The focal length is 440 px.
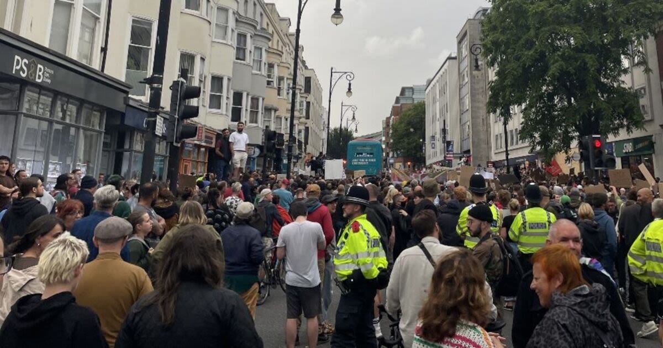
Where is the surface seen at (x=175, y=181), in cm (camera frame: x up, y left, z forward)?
(-13, 281, 788)

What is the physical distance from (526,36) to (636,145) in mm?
11478

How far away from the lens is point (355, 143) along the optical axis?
31922mm

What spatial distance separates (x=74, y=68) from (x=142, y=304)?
39.5 feet

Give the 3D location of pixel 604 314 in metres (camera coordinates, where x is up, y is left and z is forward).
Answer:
(-0.80, -1.55, 2.48)

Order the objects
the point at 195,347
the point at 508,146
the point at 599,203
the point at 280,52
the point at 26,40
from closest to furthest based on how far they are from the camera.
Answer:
the point at 195,347
the point at 599,203
the point at 26,40
the point at 280,52
the point at 508,146

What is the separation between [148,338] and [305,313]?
355 cm

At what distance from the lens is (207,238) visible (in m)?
2.47

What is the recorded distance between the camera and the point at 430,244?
399 centimetres

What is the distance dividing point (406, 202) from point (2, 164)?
7783 mm

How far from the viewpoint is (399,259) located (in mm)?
3967

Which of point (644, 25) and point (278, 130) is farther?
point (278, 130)

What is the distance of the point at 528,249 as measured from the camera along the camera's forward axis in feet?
20.3

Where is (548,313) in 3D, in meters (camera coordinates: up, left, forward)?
(-0.80, -1.24, 2.49)

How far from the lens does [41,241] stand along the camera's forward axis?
3.41 m

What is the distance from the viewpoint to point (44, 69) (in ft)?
35.8

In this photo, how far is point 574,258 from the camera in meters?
2.64

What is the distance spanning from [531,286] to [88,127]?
14.4 m

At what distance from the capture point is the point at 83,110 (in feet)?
44.4

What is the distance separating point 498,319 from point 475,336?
246 centimetres

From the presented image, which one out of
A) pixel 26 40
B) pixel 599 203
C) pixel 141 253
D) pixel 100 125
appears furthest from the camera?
pixel 100 125

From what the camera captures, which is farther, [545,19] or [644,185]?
[545,19]

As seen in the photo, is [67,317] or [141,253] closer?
[67,317]
